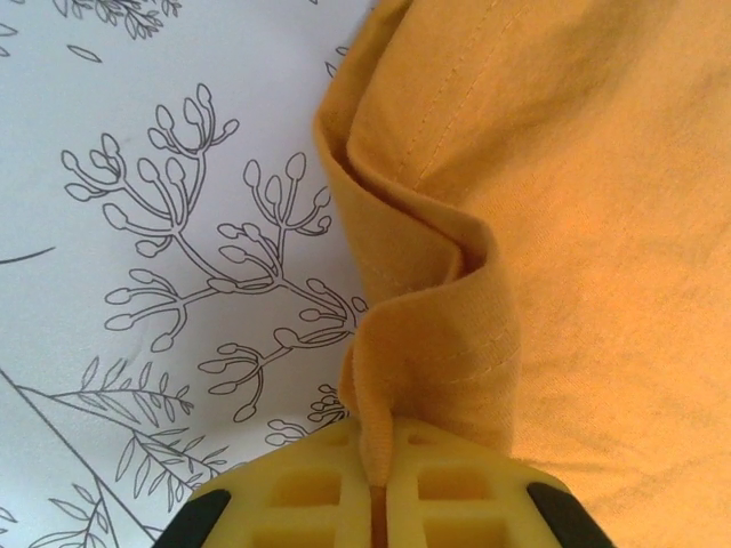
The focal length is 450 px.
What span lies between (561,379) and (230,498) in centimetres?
9.3

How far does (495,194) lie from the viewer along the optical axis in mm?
107

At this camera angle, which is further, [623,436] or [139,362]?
[623,436]

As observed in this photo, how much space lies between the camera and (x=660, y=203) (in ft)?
0.394

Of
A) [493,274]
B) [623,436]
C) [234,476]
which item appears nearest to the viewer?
[234,476]

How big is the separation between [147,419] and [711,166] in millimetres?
157

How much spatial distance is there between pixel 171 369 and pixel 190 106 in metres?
0.055

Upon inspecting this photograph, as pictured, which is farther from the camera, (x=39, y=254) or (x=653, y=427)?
(x=653, y=427)

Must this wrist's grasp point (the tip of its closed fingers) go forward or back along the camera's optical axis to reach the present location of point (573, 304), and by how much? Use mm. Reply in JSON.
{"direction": "forward", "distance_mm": 25}

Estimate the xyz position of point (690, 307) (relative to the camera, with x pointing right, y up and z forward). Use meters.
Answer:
(0.093, -0.010, 0.127)

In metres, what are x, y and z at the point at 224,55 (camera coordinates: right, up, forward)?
(-0.030, 0.045, 0.090)

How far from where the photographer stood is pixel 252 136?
0.307 ft

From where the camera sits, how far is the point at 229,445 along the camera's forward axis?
0.100 metres

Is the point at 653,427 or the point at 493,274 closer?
the point at 493,274

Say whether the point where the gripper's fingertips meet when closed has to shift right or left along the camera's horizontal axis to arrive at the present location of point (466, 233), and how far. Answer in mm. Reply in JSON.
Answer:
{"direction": "right", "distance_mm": 19}

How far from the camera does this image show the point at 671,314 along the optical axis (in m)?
0.126

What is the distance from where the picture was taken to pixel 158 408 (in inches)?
3.73

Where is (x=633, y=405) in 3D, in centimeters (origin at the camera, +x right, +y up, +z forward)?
(7.6, -3.8, 12.7)

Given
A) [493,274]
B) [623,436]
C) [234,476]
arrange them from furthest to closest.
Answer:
[623,436]
[493,274]
[234,476]

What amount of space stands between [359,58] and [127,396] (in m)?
0.088

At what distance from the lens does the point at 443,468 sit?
0.070 metres

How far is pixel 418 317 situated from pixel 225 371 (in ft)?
0.145

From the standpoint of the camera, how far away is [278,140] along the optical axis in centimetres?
9.5

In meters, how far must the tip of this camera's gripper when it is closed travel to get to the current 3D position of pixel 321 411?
0.017

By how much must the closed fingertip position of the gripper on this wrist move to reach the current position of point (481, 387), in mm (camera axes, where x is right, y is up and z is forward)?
(23, 10, 4)

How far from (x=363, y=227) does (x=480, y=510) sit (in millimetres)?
58

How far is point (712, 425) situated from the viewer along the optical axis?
5.36 inches
